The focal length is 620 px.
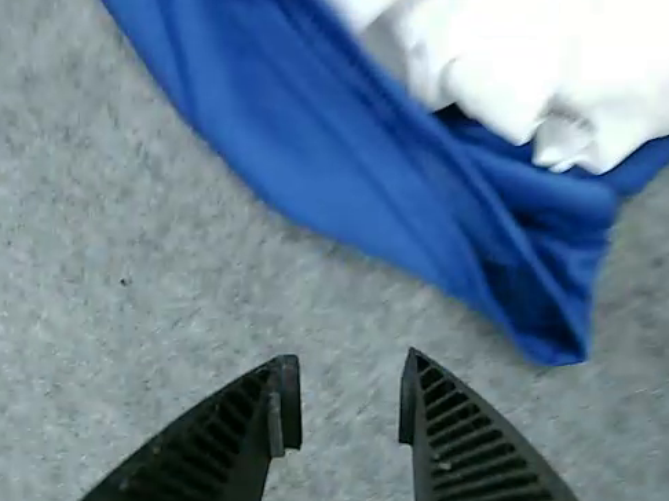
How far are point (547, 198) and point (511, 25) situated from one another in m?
0.06

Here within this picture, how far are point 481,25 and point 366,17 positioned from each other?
0.128ft

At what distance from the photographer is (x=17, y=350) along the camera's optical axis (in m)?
0.26

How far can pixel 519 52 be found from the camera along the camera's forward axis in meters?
0.21

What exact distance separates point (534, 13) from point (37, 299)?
214 mm

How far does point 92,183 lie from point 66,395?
3.53 inches

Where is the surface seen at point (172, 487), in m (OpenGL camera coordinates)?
(-0.024, -0.035, -0.091)

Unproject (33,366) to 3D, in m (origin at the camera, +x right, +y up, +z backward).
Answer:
(-0.125, -0.048, -0.257)

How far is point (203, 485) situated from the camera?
9.4cm

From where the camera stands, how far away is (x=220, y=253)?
25.1 centimetres

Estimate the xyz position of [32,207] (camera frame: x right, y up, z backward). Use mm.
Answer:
(-119, 17, -246)

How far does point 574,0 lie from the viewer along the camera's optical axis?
0.690 feet

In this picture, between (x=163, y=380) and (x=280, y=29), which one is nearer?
(x=280, y=29)

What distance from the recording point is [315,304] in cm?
25.4

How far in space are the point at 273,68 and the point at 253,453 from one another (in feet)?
0.54

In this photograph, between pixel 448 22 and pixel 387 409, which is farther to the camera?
pixel 387 409

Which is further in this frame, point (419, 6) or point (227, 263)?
point (227, 263)

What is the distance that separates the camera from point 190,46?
232mm

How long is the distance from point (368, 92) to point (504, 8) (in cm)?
5.3

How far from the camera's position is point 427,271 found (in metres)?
0.25

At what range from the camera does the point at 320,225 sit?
244 millimetres
